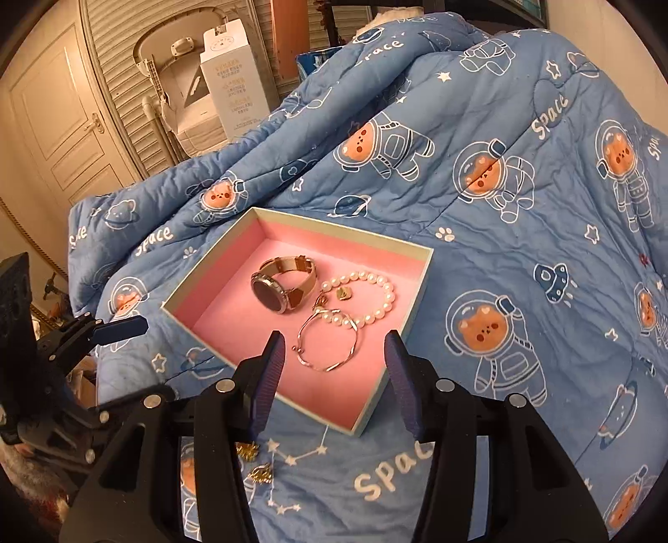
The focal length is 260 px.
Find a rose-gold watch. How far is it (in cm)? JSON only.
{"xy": [279, 287], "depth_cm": 21.4}
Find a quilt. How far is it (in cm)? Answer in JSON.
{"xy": [521, 250], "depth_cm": 22.6}
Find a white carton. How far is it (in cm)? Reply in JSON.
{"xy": [234, 79], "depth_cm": 40.4}
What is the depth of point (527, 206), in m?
0.23
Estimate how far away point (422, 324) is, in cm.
20.6
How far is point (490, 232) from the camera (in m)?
0.24
